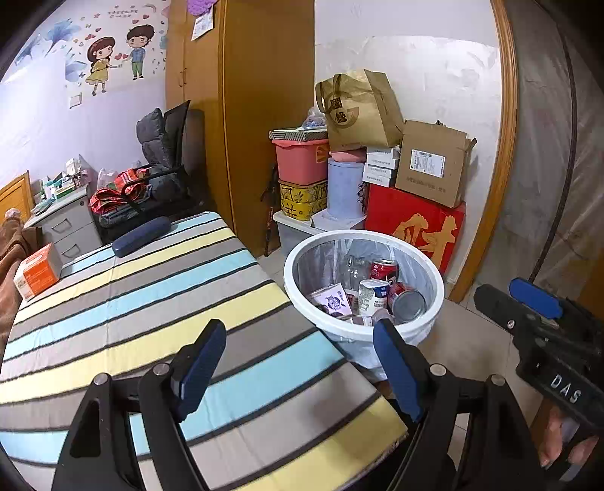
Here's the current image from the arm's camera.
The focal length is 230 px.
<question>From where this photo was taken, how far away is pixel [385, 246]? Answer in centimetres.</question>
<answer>About 40.6 cm</answer>
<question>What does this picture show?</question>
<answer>A cluttered room with a striped cloth-covered surface beside a white bin holding cans and other trash, with black gripper jaws at the bottom edge.</answer>
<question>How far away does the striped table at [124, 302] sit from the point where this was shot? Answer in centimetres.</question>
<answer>About 27.5 cm</answer>
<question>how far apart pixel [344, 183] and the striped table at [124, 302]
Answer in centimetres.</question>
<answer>About 86.3 cm</answer>
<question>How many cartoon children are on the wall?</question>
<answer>Two cartoon children.</answer>
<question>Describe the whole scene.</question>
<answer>A surface covered in a striped cloth fills the left foreground, next to a lined white bin with cans and other trash in it. Behind them are a tall wooden cabinet, a black chair, a grey drawer unit and a stack of boxes and containers topped with a brown bag. Black gripper parts are visible in the foreground, and a hand shows at the lower right.</answer>
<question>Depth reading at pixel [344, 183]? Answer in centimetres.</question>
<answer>About 90.5 cm</answer>
